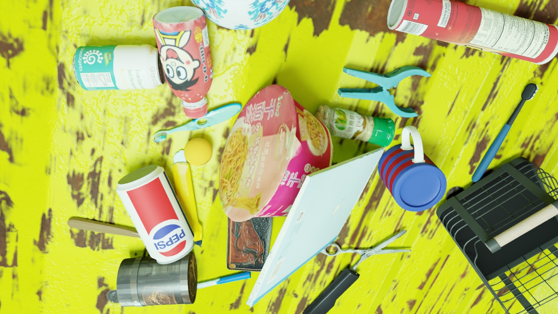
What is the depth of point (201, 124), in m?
0.553
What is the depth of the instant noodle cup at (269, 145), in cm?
51.9
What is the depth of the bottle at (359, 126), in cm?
56.6
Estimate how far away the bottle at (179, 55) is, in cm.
50.5
